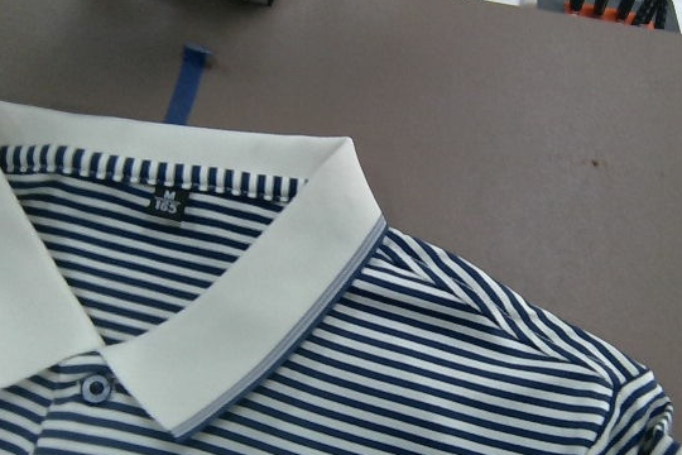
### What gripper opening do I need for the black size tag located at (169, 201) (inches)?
0.5 in.

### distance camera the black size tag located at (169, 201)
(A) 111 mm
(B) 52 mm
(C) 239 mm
C

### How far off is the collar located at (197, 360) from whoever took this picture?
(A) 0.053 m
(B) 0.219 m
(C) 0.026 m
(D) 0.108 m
B

